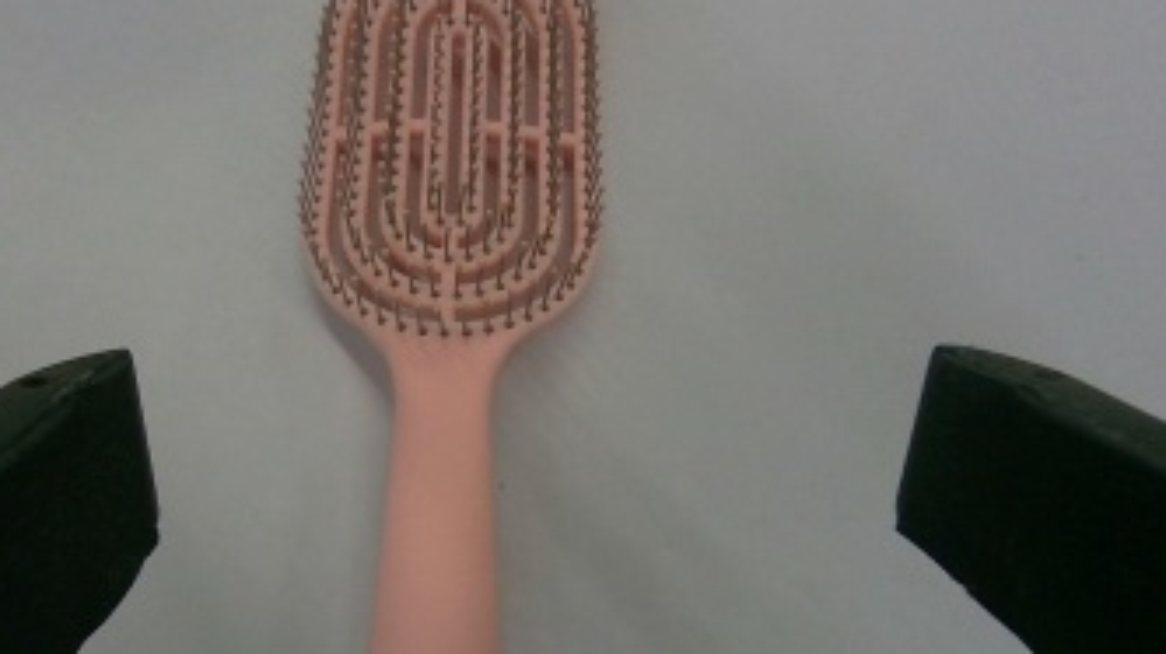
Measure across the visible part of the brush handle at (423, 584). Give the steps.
True span ≈ 2.3 cm
Edge pixels: (379, 584), (495, 584)
Span in pixels = 495 − 379 = 116 px
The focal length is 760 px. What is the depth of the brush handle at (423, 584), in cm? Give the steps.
Distance = focal length × true span / span in pixels = 760 × 2.3 / 116 = 15.1 cm
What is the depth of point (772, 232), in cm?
19.5
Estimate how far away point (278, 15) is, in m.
0.211
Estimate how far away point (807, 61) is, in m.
0.209
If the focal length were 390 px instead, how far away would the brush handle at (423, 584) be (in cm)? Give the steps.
Distance = focal length × true span / span in pixels = 390 × 2.3 / 116 = 7.7 cm
